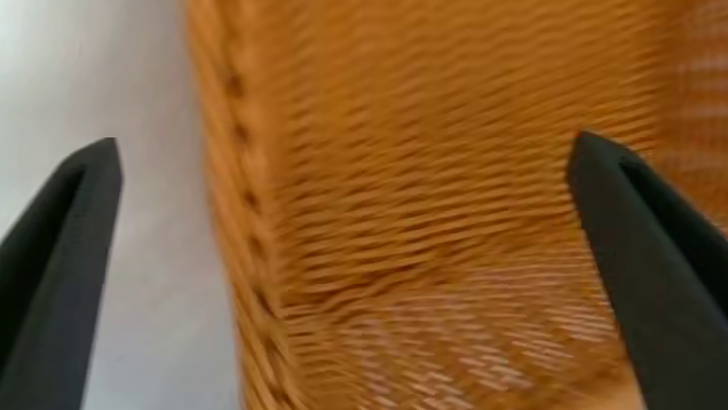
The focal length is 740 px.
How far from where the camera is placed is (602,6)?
336 millimetres

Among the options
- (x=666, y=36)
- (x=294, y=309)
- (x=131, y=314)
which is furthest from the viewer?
(x=666, y=36)

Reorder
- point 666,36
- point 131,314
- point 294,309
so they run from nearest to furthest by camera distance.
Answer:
point 131,314 → point 294,309 → point 666,36

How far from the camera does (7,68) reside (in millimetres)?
202

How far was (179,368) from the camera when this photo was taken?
0.254 m

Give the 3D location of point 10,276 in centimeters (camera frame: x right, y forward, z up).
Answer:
(-4.3, 8.7, -0.9)

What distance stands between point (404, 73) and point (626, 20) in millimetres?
128

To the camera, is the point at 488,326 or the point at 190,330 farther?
the point at 488,326

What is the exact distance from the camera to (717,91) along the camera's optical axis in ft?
1.164

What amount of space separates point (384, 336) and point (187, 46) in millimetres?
129

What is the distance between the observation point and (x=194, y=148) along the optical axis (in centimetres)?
24.2

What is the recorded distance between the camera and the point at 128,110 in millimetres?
226

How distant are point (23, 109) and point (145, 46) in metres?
0.042

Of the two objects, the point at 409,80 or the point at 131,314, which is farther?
the point at 409,80

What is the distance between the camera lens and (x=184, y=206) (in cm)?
24.4

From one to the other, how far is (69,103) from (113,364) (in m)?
0.087

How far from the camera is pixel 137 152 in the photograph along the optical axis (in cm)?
23.0

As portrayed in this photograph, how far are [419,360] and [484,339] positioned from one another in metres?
0.029

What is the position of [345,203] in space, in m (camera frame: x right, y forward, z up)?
(-0.008, 0.276, 0.001)

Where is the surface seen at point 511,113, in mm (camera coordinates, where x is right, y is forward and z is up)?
(61, 318, 38)

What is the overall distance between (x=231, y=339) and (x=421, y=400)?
0.231 feet

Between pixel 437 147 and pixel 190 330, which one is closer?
pixel 190 330

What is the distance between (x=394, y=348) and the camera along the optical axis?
10.96 inches
